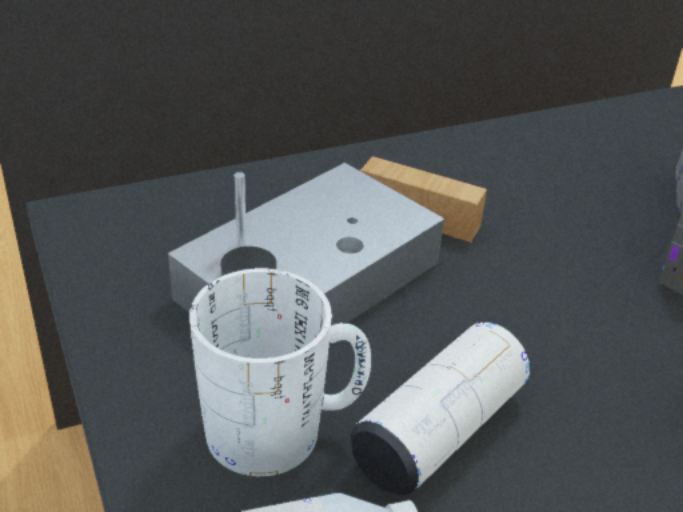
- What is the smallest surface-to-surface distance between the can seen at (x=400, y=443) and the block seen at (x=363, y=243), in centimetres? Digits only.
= 8.7
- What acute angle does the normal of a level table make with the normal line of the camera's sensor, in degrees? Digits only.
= 52
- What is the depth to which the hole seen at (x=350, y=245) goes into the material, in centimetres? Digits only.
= 1.1
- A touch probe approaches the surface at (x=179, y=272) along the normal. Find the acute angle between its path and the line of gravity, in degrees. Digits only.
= 90
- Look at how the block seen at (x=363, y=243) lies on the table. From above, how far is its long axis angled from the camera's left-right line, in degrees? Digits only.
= 46
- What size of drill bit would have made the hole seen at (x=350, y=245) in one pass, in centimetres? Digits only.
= 2.1
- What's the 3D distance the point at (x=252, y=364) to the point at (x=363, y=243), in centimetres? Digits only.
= 21.3
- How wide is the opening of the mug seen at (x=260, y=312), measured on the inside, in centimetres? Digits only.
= 7.7
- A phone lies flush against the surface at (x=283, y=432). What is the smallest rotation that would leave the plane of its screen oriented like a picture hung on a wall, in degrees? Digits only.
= 3
